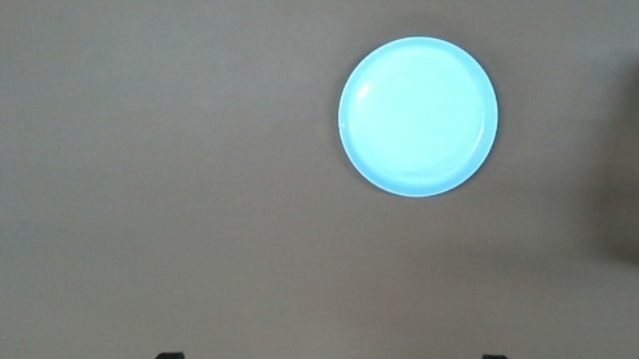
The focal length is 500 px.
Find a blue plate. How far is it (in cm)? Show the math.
Position in the image: (418, 103)
Endpoints: (338, 117), (497, 117)
Size in the image = 497 − 338 = 159 px
Physical size ≈ 18.6 cm
Depth = focal length × physical size ÷ size in the image = 500 × 18.6 ÷ 159 = 58.5 cm
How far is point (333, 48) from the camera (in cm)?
59.9
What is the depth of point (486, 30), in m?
0.58
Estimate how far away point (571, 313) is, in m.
0.63
